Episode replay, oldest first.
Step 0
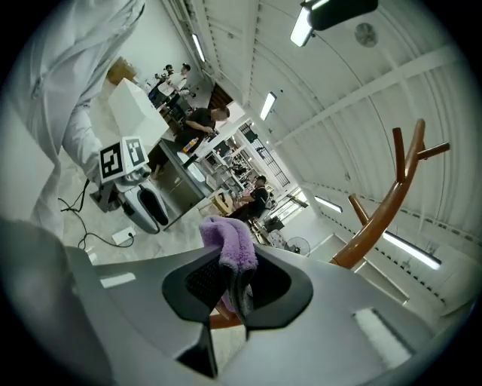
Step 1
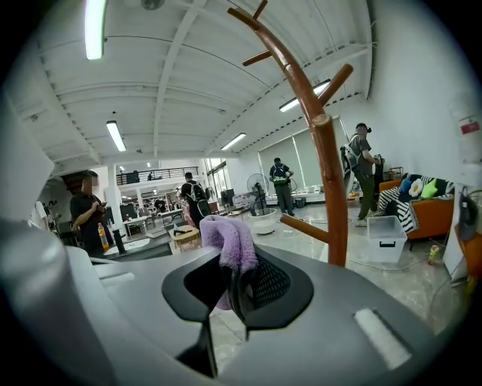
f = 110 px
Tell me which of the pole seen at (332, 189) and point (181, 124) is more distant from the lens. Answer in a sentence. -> Of the pair the pole seen at (332, 189) and point (181, 124), the one farther out is point (181, 124).
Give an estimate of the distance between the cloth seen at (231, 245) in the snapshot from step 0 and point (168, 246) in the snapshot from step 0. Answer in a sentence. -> Measured in 3D, the distance from the cloth seen at (231, 245) in the snapshot from step 0 to point (168, 246) in the snapshot from step 0 is 1.50 m.
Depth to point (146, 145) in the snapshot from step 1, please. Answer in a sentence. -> The scene depth at point (146, 145) in the snapshot from step 1 is 2.70 m.
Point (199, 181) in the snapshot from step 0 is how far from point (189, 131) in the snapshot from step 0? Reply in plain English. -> Straight-line distance, point (189, 131) in the snapshot from step 0 to point (199, 181) in the snapshot from step 0: 0.81 m.
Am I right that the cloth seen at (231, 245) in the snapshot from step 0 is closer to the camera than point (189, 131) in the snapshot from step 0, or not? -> yes
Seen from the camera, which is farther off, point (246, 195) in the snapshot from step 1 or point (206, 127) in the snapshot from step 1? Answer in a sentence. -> Out of point (246, 195) in the snapshot from step 1 and point (206, 127) in the snapshot from step 1, the one further from the camera is point (246, 195) in the snapshot from step 1.
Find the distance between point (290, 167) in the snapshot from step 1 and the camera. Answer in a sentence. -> In camera coordinates, point (290, 167) in the snapshot from step 1 has a depth of 3.98 m.
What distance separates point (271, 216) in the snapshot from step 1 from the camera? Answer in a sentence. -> Along the camera's viewing axis, point (271, 216) in the snapshot from step 1 is 2.23 m out.
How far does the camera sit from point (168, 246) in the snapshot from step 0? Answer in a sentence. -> Point (168, 246) in the snapshot from step 0 lies at roughly 1.13 m from the camera.
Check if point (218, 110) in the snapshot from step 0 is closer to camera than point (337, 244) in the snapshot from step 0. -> yes
